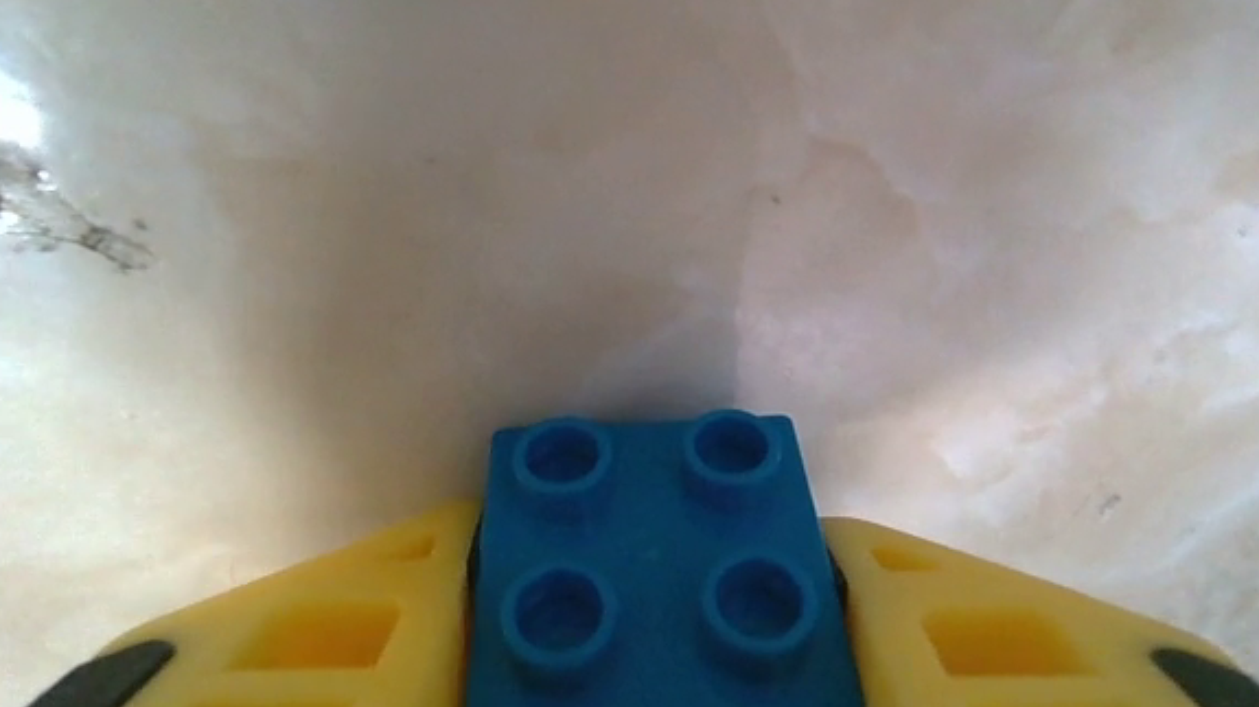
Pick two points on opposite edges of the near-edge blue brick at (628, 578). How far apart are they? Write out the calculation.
True span ≈ 3.1 cm
Endpoints: (475, 586), (831, 569)
Apparent span = √((831 − 475)² + (586 − 569)²) = 356 px
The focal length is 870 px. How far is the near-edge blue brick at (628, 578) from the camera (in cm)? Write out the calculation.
Distance from the camera = focal length × true span / apparent span = 870 × 3.1 / 356 = 7.6 cm
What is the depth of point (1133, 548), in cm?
15.4
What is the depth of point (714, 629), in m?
0.07
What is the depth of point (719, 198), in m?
0.08
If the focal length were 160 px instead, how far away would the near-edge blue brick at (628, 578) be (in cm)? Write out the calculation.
Distance from the camera = focal length × true span / apparent span = 160 × 3.1 / 356 = 1.4 cm
